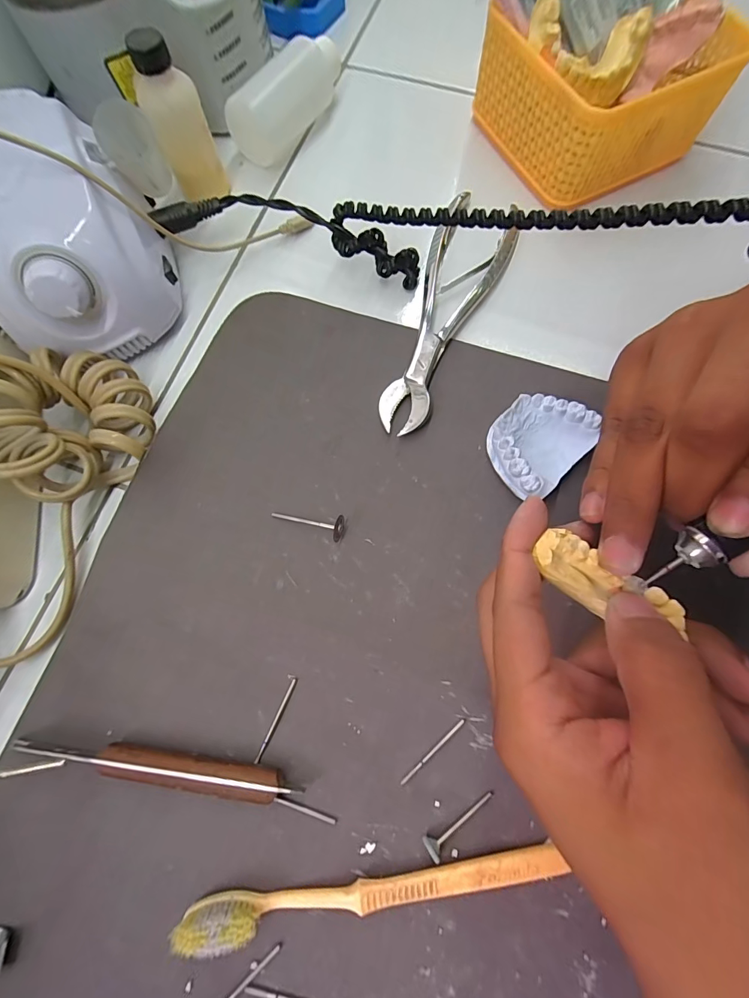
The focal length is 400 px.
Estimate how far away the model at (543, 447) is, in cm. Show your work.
Opposite edges: (584, 404), (506, 487)
True size across the view ~ 6.8 cm
Apparent size = sqrt((584 - 506)**2 + (487 - 404)**2) = 114 px
Depth = focal length * true size / apparent size = 400 * 6.8 / 114 = 23.9 cm
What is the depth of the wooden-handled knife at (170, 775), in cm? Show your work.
Opposite edges: (13, 743), (294, 790)
True size across the view ~ 14.3 cm
Apparent size = sqrt((294 - 13)**2 + (790 - 743)**2) = 285 px
Depth = focal length * true size / apparent size = 400 * 14.3 / 285 = 20.1 cm
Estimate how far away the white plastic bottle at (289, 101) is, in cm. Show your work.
Opposite edges: (236, 145), (338, 50)
True size across the view ~ 10.5 cm
Apparent size = sqrt((338 - 236)**2 + (145 - 50)**2) = 139 px
Depth = focal length * true size / apparent size = 400 * 10.5 / 139 = 30.2 cm
